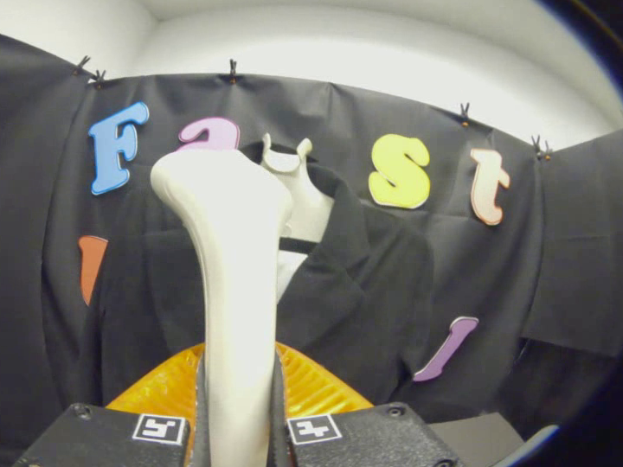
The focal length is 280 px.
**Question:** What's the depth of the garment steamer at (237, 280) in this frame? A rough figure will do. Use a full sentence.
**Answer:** Looking through the camera, the garment steamer at (237, 280) is about 11cm away.

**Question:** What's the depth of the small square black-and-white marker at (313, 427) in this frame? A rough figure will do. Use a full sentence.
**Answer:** Looking through the camera, the small square black-and-white marker at (313, 427) is about 6cm away.

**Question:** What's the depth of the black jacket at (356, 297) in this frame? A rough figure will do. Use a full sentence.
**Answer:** Looking through the camera, the black jacket at (356, 297) is about 27cm away.

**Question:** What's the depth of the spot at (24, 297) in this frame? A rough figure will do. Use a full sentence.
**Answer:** Looking through the camera, the spot at (24, 297) is about 50cm away.

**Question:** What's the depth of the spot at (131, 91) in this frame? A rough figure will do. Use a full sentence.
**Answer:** Looking through the camera, the spot at (131, 91) is about 76cm away.

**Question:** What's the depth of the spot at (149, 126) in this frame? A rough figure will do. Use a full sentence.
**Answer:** Looking through the camera, the spot at (149, 126) is about 76cm away.

